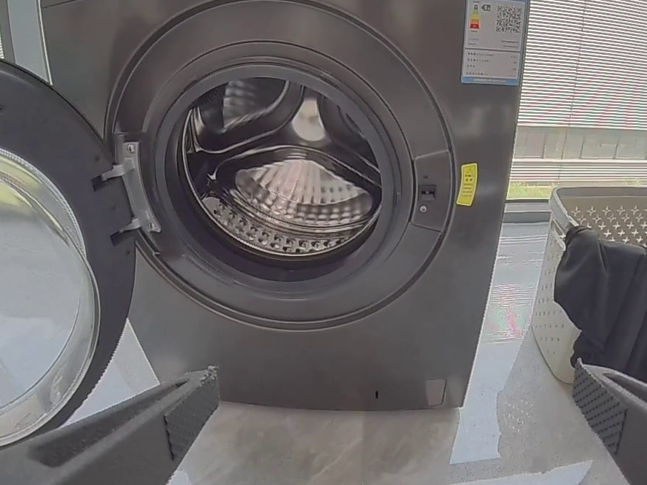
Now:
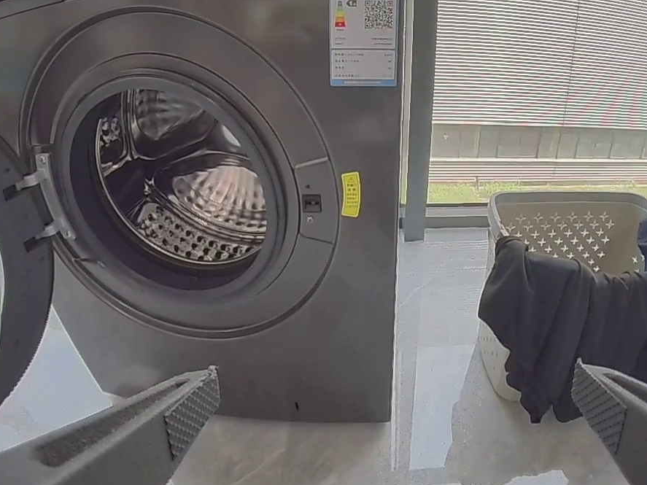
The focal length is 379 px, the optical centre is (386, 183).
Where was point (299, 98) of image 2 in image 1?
[429, 92]
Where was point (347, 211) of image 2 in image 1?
[462, 201]
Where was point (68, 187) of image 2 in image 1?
[161, 177]
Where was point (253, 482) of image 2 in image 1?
[334, 473]
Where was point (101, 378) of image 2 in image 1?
[163, 376]
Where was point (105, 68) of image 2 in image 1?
[218, 55]
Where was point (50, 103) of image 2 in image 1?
[148, 88]
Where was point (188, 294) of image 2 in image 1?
[283, 286]
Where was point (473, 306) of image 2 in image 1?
[523, 298]
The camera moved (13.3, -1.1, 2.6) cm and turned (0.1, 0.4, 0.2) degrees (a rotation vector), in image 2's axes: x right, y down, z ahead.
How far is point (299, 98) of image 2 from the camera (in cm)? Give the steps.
In image 1: (429, 92)
Lens distortion: small
With the camera's turn undone = (429, 92) rotated by (-0.1, -0.4, -0.2) degrees = (426, 93)
Disparity in x = 426 - 299 = 127 px
Pixels from centre = 426 - 386 = 40 px
Depth = (focal length × move right - pixels from centre × move ahead) / disparity = (379 × 13.3 - 40 × 2.6) / 127 = (5040.7 - 104) / 127 = 4936.7 / 127 = 38.9 cm
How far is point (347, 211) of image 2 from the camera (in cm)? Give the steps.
In image 1: (462, 201)
Lens distortion: small
With the camera's turn undone = (462, 201) rotated by (-0.1, -0.4, -0.2) degrees = (459, 201)
Disparity in x = 459 - 347 = 112 px
Pixels from centre = 459 - 386 = 73 px
Depth = (focal length × move right - pixels from centre × move ahead) / disparity = (379 × 13.3 - 73 × 2.6) / 112 = (5040.7 - 189.8) / 112 = 4850.9 / 112 = 43.3 cm
